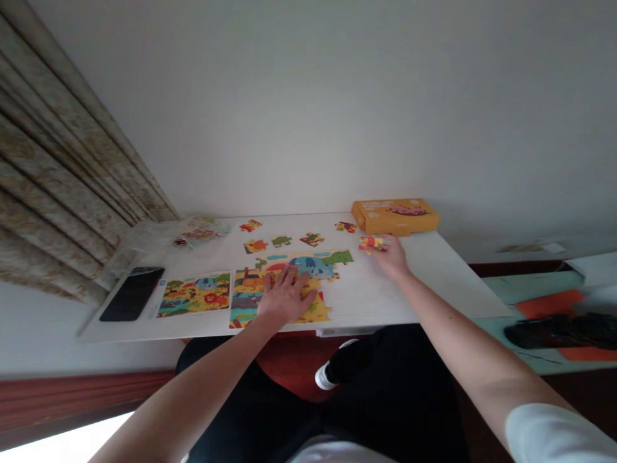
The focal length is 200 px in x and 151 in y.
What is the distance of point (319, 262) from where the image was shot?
0.540 m

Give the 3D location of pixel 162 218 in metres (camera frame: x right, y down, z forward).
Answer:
(-0.477, -0.058, 0.617)

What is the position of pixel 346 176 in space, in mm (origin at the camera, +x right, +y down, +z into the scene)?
(154, -301, 841)

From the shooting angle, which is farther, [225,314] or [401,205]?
[401,205]

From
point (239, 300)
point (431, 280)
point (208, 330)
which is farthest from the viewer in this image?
point (431, 280)

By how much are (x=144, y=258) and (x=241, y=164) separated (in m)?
0.666

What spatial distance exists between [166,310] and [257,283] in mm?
213

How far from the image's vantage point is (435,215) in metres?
0.643

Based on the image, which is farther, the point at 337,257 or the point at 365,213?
the point at 365,213

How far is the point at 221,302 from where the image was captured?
17.34 inches

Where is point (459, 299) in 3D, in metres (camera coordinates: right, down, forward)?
(0.354, 0.214, 0.502)

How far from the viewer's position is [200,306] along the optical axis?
1.413ft

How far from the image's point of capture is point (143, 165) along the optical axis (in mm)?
469

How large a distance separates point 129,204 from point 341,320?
642 millimetres

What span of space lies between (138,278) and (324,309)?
46.3 centimetres

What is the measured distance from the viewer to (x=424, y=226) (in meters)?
0.642

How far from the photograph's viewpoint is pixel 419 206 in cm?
66.3

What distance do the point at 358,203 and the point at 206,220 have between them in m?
0.499

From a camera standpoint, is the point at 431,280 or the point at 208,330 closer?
the point at 208,330

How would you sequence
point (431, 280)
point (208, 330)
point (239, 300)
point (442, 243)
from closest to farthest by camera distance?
point (208, 330), point (239, 300), point (431, 280), point (442, 243)

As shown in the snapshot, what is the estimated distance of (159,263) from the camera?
0.506 metres

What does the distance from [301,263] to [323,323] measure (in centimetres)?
19.3

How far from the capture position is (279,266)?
52.6 centimetres
